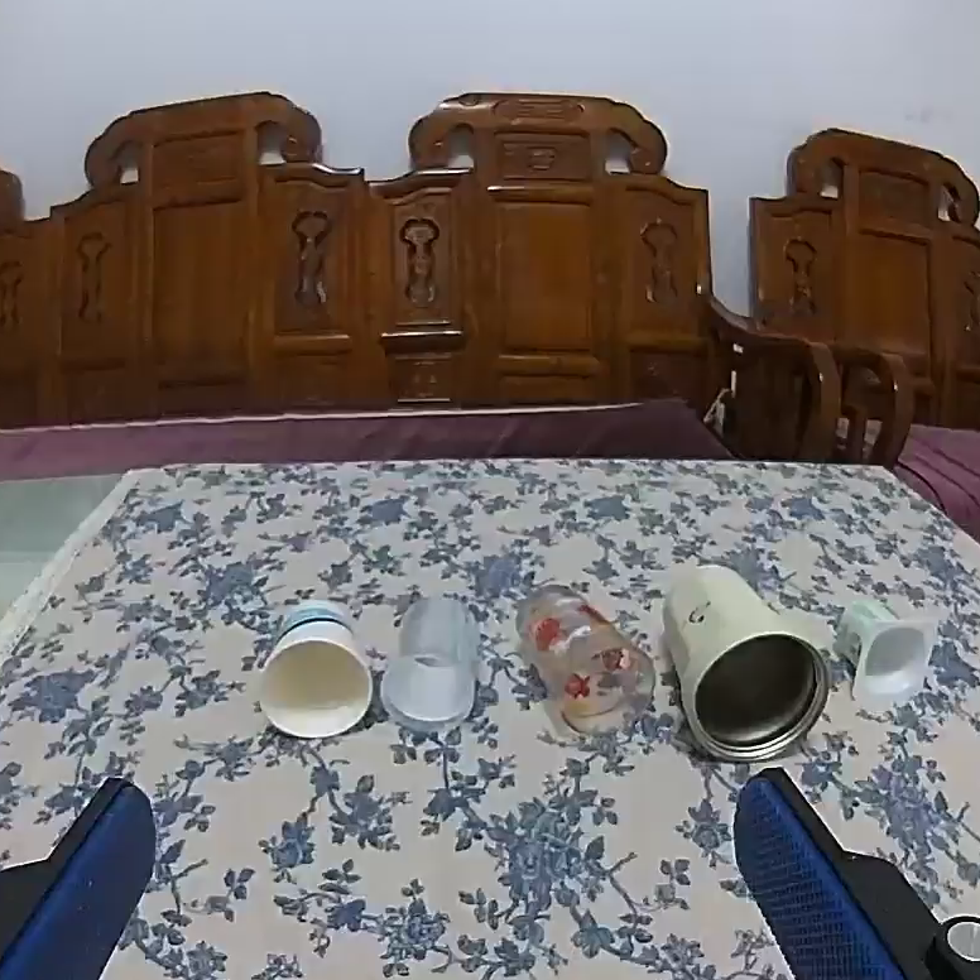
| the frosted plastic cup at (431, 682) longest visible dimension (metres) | 0.090 |
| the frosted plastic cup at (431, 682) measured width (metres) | 0.052 |
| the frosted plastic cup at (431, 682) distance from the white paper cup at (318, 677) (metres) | 0.070 |
